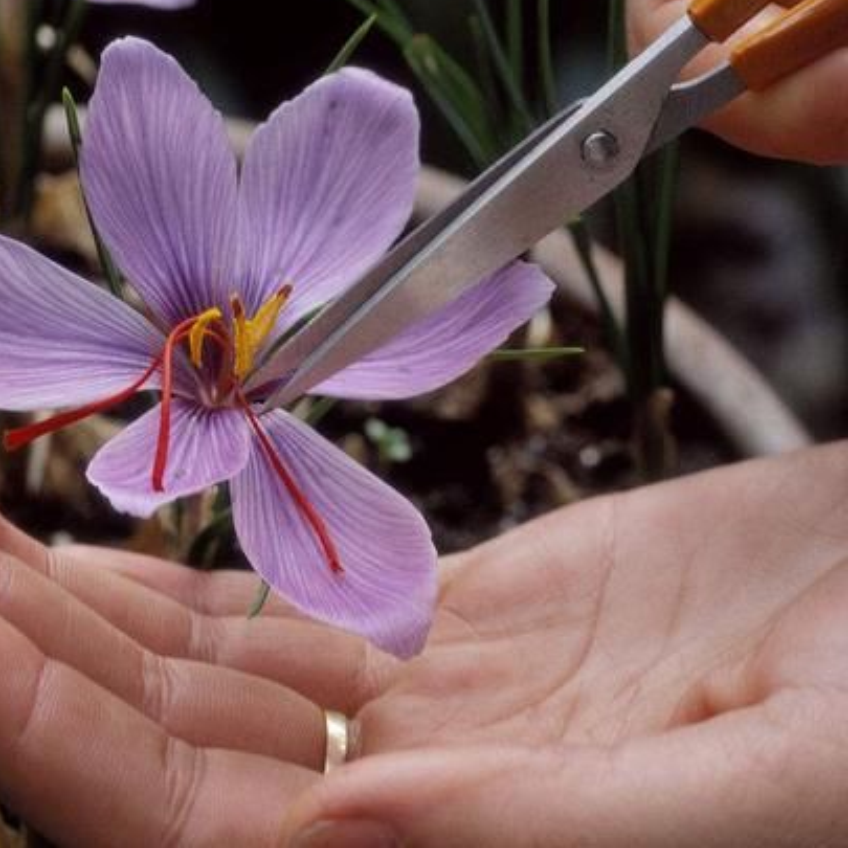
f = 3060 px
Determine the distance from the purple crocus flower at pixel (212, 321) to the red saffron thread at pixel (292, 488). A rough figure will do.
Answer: 3cm
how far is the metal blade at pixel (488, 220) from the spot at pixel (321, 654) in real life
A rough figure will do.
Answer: 6cm
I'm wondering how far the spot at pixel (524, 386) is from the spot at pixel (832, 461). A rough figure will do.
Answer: 9cm
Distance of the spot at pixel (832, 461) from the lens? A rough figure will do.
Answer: 39cm
